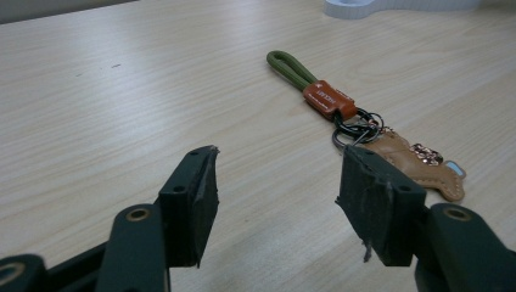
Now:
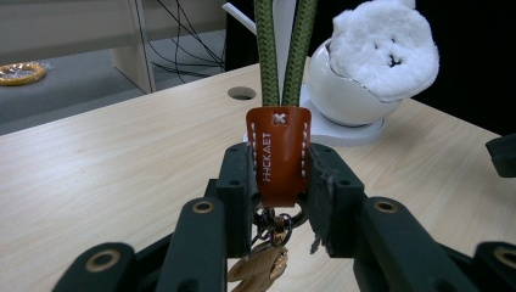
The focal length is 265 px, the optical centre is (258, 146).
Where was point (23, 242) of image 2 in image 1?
[151, 46]
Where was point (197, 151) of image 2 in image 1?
[282, 11]
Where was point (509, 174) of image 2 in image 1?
out of view
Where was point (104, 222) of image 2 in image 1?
[207, 41]
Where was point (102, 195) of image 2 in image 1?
[205, 29]
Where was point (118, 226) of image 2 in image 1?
[219, 44]
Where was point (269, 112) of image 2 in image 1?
moved
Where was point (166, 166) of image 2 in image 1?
[255, 18]
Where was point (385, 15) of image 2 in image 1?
out of view
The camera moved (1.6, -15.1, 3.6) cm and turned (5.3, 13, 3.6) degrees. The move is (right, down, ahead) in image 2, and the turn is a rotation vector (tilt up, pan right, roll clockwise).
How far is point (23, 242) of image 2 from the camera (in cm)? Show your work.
In image 1: (151, 46)
Lens distortion: small
With the camera's turn undone = (151, 46) rotated by (-5.3, -13, -3.6) degrees = (71, 72)
Disparity in y = 72 - 242 = -170 px
Pixels from centre = 72 - 146 = -74 px
Depth = (focal length · move down - pixels from centre · move ahead) / disparity = (265 · (-15.1) - (-74) · 3.6) / (-170) = (-4001.5 - (-266.4)) / (-170) = -3735.1 / (-170) = 22.0 cm
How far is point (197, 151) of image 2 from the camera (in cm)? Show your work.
In image 1: (282, 11)
Lens distortion: small
With the camera's turn undone = (282, 11) rotated by (-5.3, -13, -3.6) degrees = (214, 40)
Disparity in y = 40 - 151 = -111 px
Pixels from centre = 40 - 146 = -106 px
Depth = (focal length · move down - pixels from centre · move ahead) / disparity = (265 · (-15.1) - (-106) · 3.6) / (-111) = (-4001.5 - (-381.6)) / (-111) = -3619.9 / (-111) = 32.6 cm
